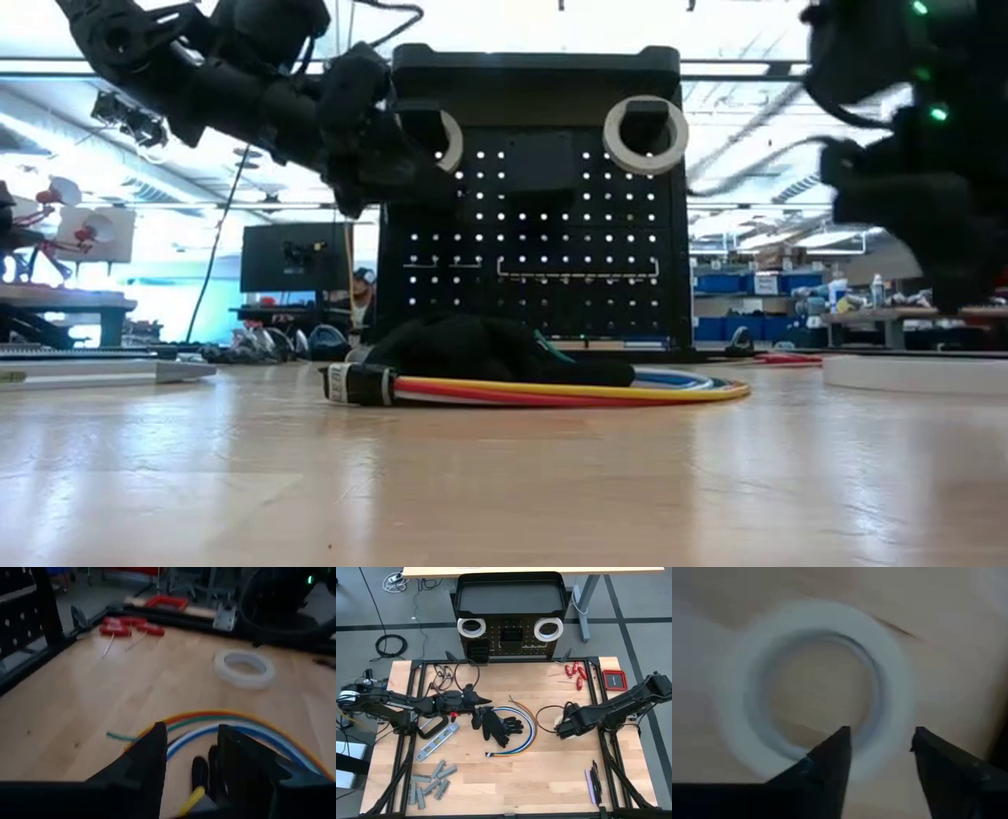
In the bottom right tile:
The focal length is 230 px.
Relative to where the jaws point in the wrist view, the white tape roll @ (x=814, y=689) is 0.006m up.
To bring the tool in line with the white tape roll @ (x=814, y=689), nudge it left.
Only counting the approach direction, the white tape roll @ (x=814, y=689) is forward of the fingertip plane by 0.047m.
